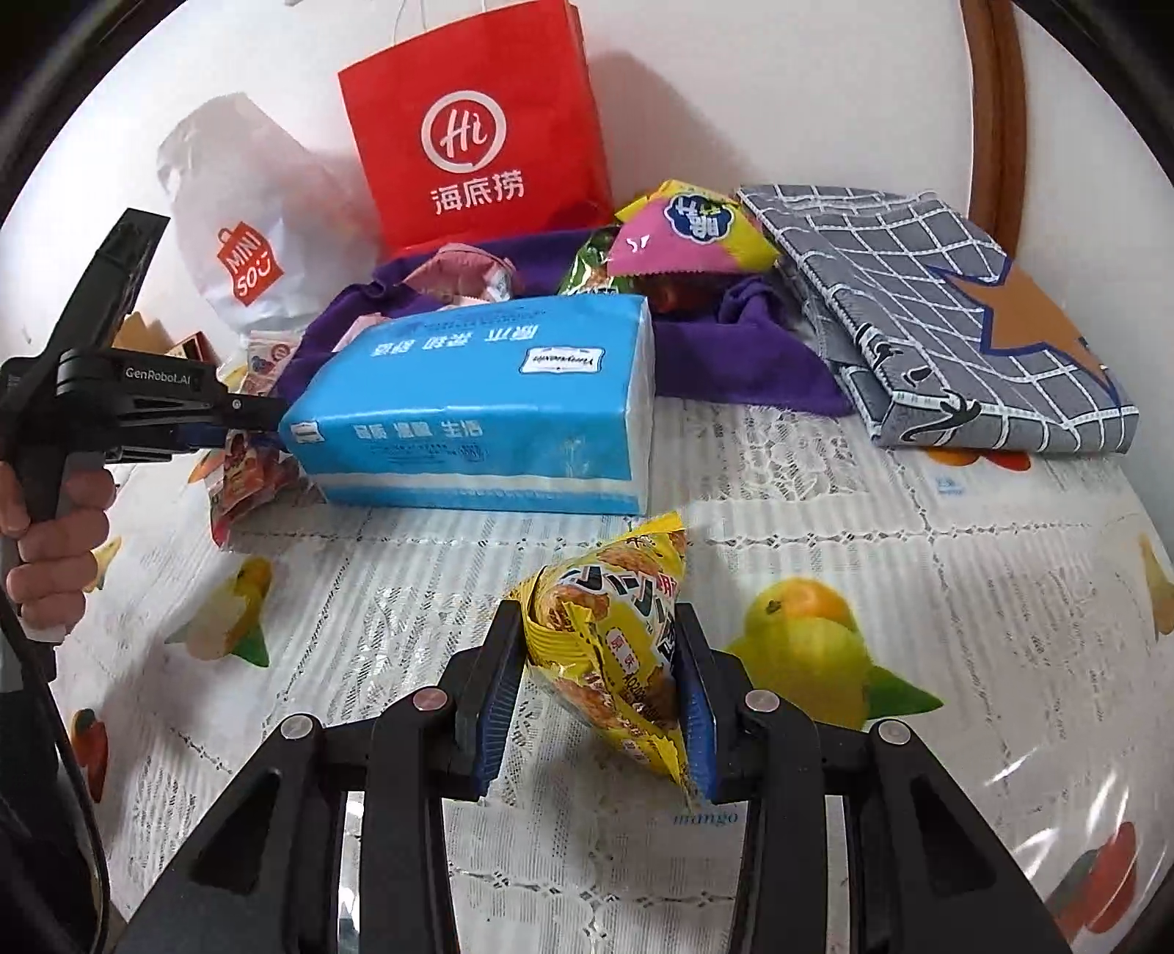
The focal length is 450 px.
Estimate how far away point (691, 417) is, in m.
0.209
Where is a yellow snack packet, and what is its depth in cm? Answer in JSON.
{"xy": [596, 614], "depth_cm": 9.2}
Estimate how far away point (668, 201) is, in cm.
21.2
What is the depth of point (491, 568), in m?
0.166
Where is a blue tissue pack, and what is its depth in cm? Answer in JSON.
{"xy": [511, 405], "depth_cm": 13.9}
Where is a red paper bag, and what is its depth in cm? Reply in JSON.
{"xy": [475, 124], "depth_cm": 28.3}
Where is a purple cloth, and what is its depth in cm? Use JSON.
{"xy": [735, 356], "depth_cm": 20.0}
